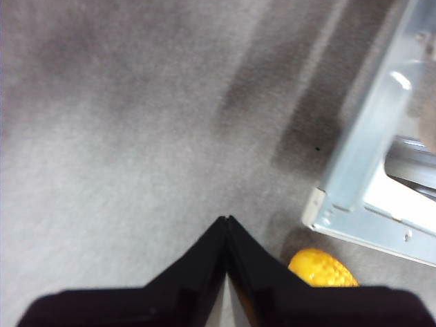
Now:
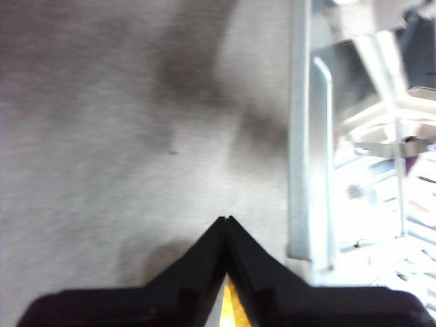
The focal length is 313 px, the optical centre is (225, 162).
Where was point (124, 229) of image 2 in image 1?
[280, 207]
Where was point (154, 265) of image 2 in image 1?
[296, 247]
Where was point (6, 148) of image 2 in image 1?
[223, 130]
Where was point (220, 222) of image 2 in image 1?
on the gripper
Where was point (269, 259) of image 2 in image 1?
on the gripper
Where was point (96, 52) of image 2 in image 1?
[284, 69]
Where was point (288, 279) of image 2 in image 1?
on the gripper
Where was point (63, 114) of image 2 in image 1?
[257, 111]
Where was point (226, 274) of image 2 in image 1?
on the gripper
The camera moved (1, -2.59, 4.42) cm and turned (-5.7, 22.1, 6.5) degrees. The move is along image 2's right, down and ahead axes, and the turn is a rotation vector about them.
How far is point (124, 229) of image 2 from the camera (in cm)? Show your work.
Match in image 1: (280, 207)
Lens distortion: small
Without the rotation = (280, 207) rotated by (5.7, -22.1, -6.5) degrees = (161, 176)
Shift in y = 176 - 229 = -53 px
Pixels from centre = 176 - 162 = 14 px
Depth = (focal length * move down - pixels from centre * move ahead) / shift = (313 * (-2.59) - 14 * 4.42) / (-53) = (-810.67 - 61.88) / (-53) = -872.55 / (-53) = 16.5 cm
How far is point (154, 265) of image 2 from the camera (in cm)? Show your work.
Match in image 1: (296, 247)
Lens distortion: small
Without the rotation = (296, 247) rotated by (5.7, -22.1, -6.5) degrees = (181, 212)
Shift in y = 212 - 265 = -53 px
Pixels from centre = 212 - 162 = 50 px
Depth = (focal length * move down - pixels from centre * move ahead) / shift = (313 * (-2.59) - 50 * 4.42) / (-53) = (-810.67 - 221) / (-53) = -1031.67 / (-53) = 19.5 cm
